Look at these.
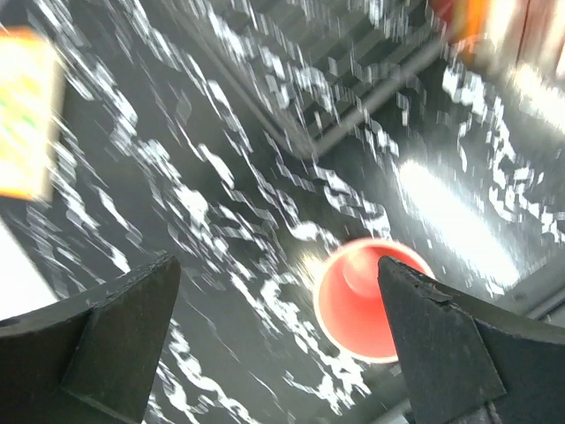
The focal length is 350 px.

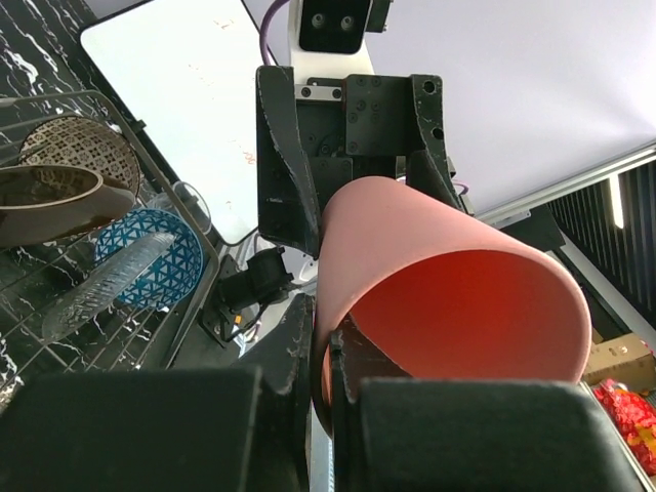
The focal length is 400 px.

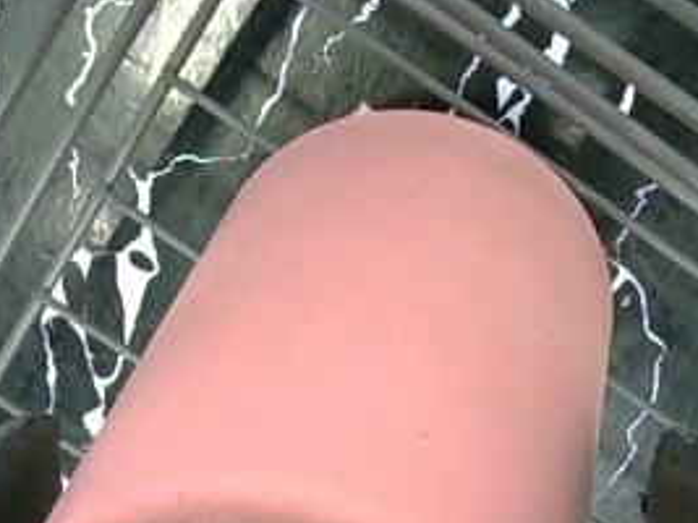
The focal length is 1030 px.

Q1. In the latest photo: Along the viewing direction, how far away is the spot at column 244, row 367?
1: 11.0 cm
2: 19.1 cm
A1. 1

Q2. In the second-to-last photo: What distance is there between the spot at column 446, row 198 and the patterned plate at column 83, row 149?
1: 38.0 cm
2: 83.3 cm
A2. 1

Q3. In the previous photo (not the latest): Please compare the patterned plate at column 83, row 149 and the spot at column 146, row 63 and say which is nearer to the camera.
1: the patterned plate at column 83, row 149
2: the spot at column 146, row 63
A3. 1

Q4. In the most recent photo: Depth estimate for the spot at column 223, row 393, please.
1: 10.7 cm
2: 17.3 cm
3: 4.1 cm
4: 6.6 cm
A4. 1

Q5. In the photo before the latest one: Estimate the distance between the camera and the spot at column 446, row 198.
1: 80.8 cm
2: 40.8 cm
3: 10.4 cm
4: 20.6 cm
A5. 4

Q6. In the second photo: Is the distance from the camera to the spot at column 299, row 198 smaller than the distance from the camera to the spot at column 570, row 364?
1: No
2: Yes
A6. 1

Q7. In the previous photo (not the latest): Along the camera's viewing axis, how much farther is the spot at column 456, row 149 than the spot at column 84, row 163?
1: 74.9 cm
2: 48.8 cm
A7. 2

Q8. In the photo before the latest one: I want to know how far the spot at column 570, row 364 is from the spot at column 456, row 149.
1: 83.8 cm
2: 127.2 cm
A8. 1

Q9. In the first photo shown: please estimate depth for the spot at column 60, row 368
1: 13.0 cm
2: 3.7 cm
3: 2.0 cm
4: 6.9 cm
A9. 4

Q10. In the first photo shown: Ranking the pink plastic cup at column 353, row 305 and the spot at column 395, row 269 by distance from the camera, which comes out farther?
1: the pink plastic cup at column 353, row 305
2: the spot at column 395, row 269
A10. 1

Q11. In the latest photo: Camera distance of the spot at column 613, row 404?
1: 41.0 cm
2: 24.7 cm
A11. 2

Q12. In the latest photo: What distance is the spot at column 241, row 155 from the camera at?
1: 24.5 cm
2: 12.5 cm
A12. 1

